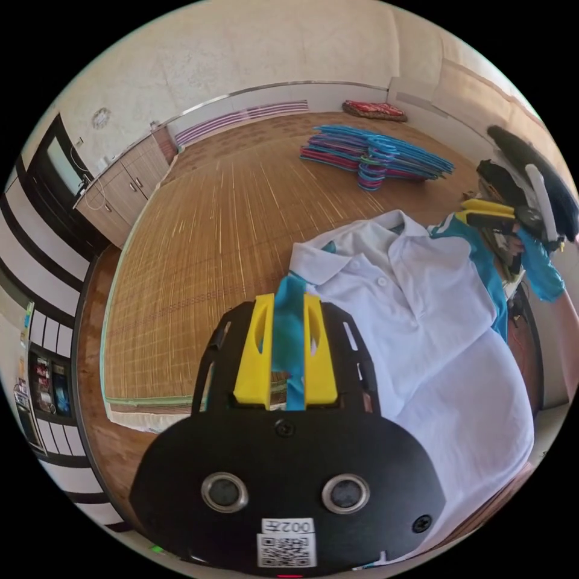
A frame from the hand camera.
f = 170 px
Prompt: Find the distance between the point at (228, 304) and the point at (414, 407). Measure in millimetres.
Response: 359

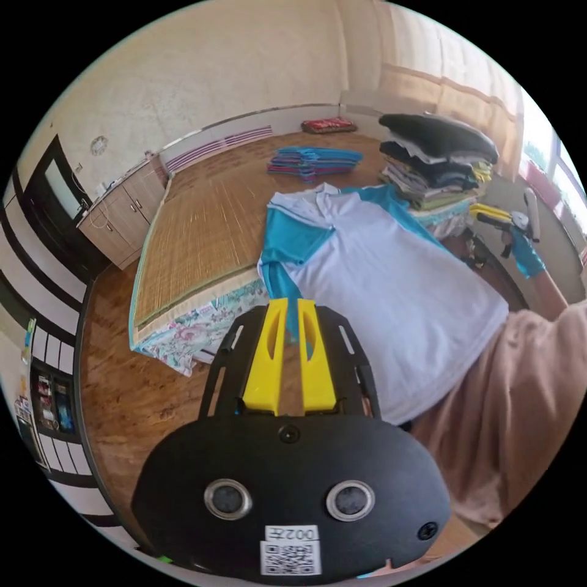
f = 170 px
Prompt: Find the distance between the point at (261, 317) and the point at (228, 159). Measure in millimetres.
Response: 1854

